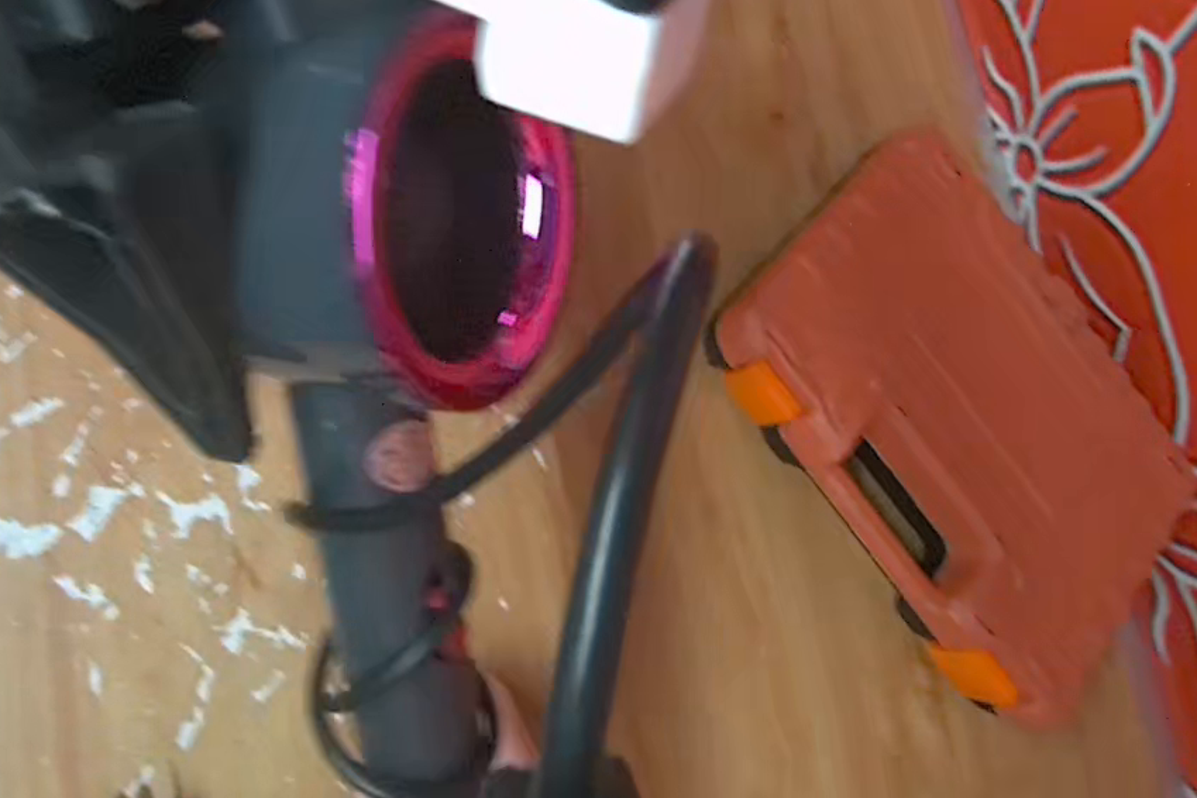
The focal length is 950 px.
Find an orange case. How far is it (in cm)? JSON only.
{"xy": [903, 346], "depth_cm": 52.6}
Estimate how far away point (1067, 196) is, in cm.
60.3
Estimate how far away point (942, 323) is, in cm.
53.7
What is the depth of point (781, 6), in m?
0.62
